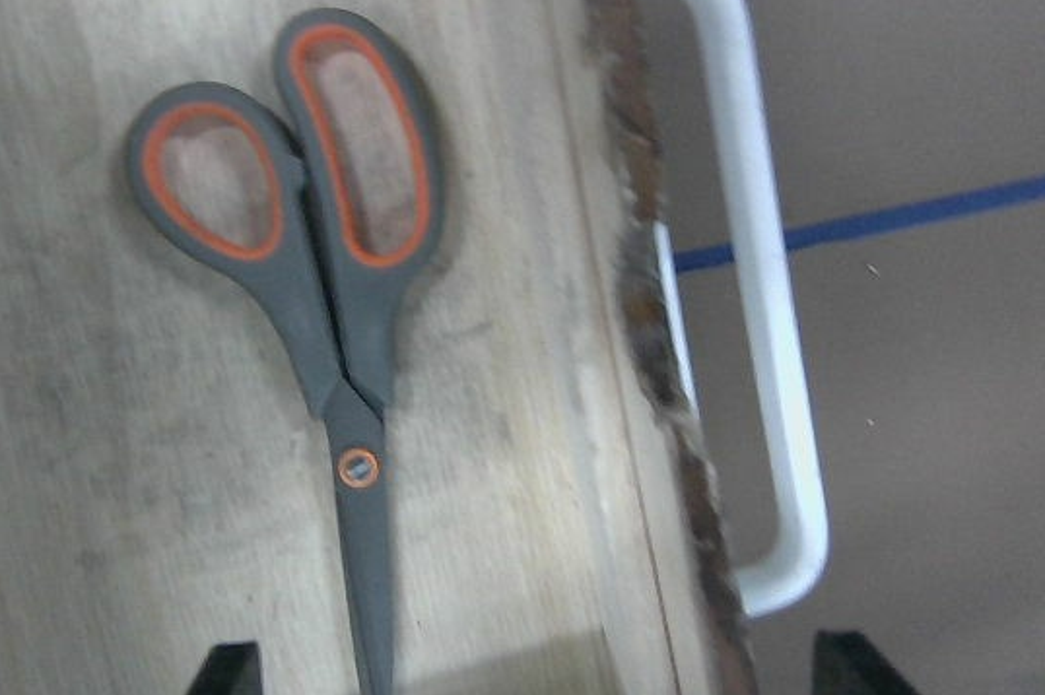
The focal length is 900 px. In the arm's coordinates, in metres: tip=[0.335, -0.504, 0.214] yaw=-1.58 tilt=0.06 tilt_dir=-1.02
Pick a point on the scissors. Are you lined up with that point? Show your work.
Scissors: pixel (329, 266)
Going straight down, the gripper lands at: (492, 512)
Offset right in the picture ≈ -0.042 m
Offset up in the picture ≈ 0.070 m
Picture right, in the arm's axes = (cos(yaw), sin(yaw)) = (cos(-1.58), sin(-1.58)) = (-0.009, -1.000)
Picture up, in the arm's axes = (-sin(yaw), cos(yaw)) = (1.000, -0.009)
Move = offset right × picture right + offset up × picture up = -0.042 × (-0.009, -1.000) + 0.070 × (1.000, -0.009) = (0.070, 0.041) m
Target = tip + move = (0.335, -0.504) + (0.070, 0.041) = (0.405, -0.463) m
Distance to move = √(0.070² + 0.041²) = 0.081 m
Lined up (within 0.02 m)? 0.081 ≥ 0.02, so no
